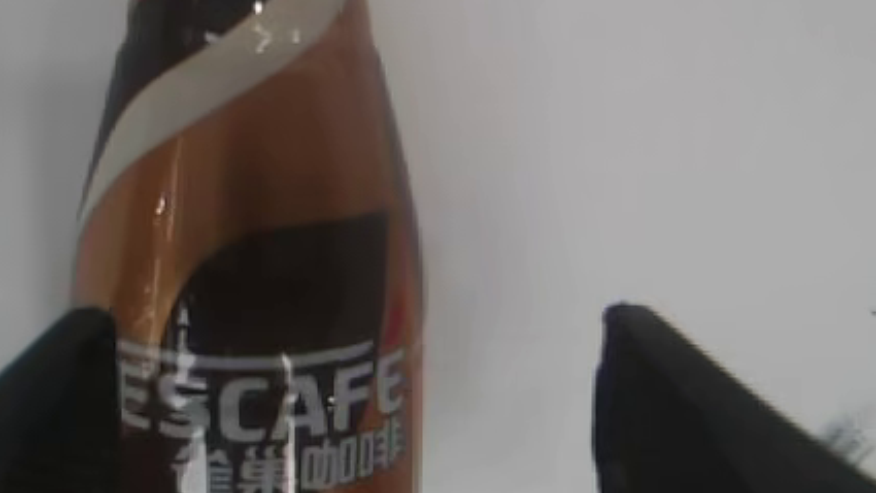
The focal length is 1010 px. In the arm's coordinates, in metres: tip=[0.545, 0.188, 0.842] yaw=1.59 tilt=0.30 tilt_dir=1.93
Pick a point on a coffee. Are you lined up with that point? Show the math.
Coffee: pixel (248, 271)
Spot straight below the gripper: (311, 298)
Offset right in the picture ~ -0.008 m
Offset up in the picture ~ 0.004 m
Picture right, in the arm's axes = (cos(yaw), sin(yaw)) = (cos(1.59), sin(1.59)) = (-0.019, 1.000)
Picture up, in the arm's axes = (-sin(yaw), cos(yaw)) = (-1.000, -0.019)
Move = offset right * picture right + offset up * picture up = -0.008 * (-0.019, 1.000) + 0.004 * (-1.000, -0.019) = (-0.004, -0.008) m
Target = tip + move = (0.545, 0.188) + (-0.004, -0.008) = (0.541, 0.180) m
Length of the move = sqrt((-0.004)**2 + (-0.008)**2) = 0.009 m
Lined up (within 0.02 m)? 0.009 < 0.02, so yes
